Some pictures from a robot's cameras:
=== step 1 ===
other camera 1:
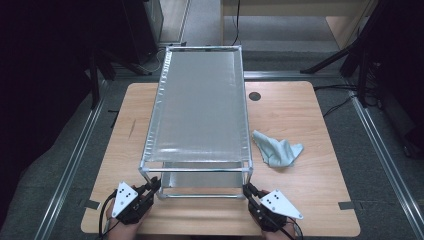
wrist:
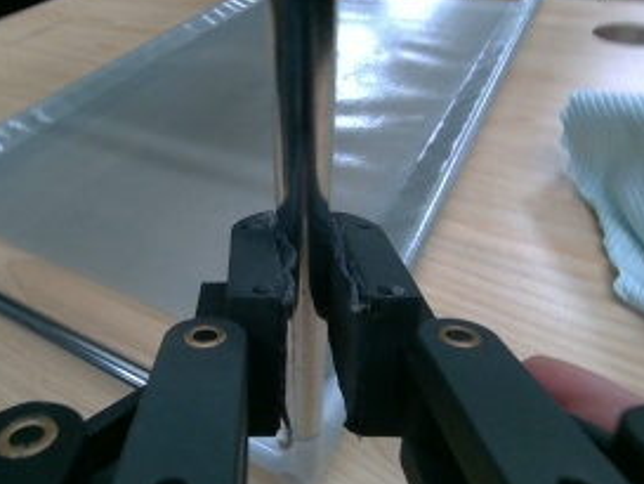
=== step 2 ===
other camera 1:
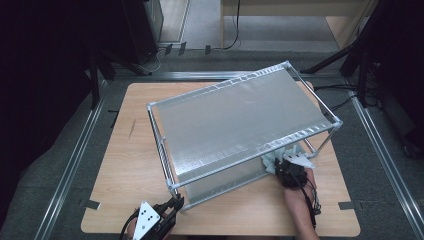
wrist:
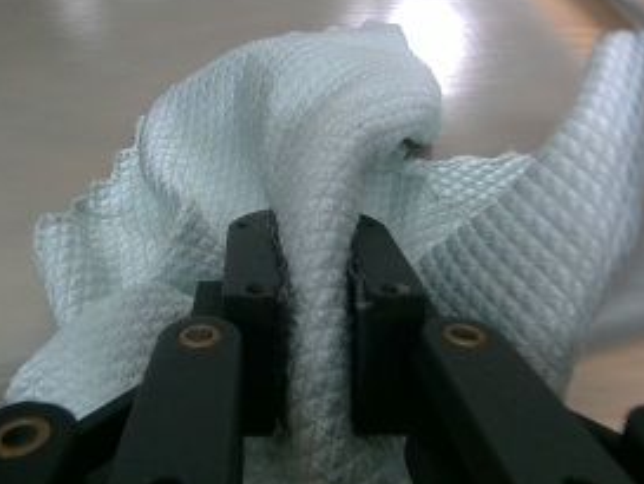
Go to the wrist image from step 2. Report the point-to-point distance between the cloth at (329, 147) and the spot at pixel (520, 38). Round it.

A straight line from the cloth at (329, 147) to the spot at pixel (520, 38) would be 0.12 meters long.

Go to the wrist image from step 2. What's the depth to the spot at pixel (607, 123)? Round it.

In camera coordinates, the spot at pixel (607, 123) has a depth of 0.09 meters.

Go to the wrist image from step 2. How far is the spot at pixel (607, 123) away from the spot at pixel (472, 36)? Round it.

Measured point to point, the spot at pixel (607, 123) and the spot at pixel (472, 36) are 0.10 meters apart.

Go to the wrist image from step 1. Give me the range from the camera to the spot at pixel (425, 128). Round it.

The spot at pixel (425, 128) lies at roughly 0.30 meters from the camera.

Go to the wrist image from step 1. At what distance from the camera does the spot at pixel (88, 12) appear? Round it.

From the lens, the spot at pixel (88, 12) is about 0.49 meters away.

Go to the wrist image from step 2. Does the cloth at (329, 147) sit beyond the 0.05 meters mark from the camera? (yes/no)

yes

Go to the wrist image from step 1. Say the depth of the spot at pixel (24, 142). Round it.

The range from the camera to the spot at pixel (24, 142) is 0.30 meters.

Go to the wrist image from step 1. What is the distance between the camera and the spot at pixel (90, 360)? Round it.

The spot at pixel (90, 360) is at a depth of 0.18 meters.

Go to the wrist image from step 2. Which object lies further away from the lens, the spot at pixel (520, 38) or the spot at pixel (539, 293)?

For the spot at pixel (520, 38) versus the spot at pixel (539, 293), the deeper object is the spot at pixel (520, 38).

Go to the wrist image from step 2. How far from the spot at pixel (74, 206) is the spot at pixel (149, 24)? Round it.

Going straight from the spot at pixel (149, 24) to the spot at pixel (74, 206) covers 0.09 meters.

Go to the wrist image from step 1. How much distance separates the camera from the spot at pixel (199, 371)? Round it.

Looking through the camera, the spot at pixel (199, 371) is about 0.06 meters away.

